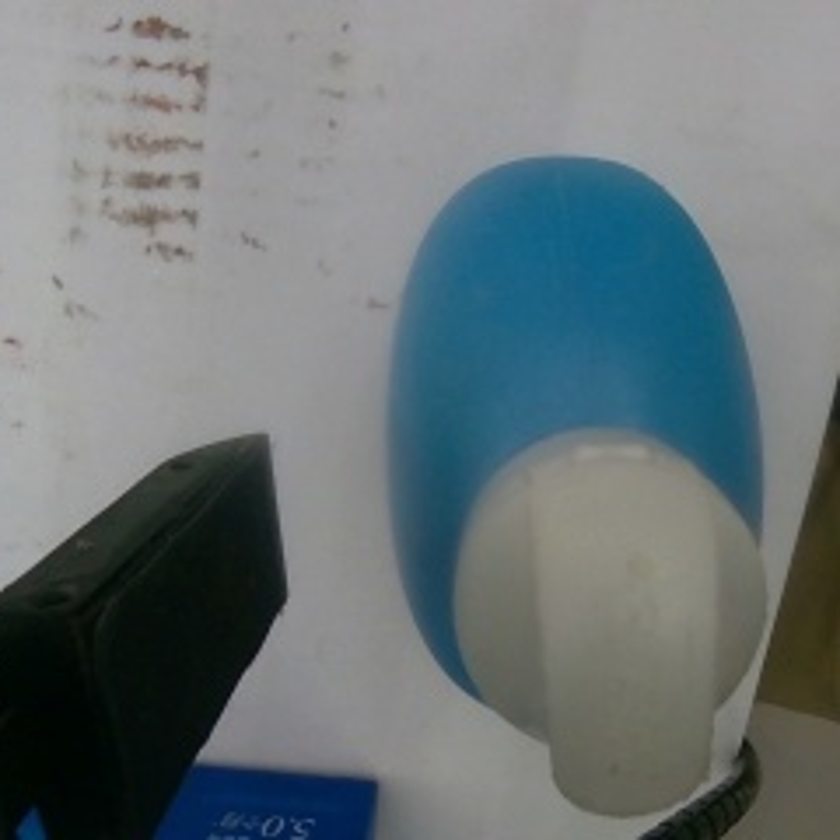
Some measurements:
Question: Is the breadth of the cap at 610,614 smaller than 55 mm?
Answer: yes

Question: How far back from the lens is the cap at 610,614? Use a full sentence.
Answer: The cap at 610,614 sits 7.2 cm from the camera.

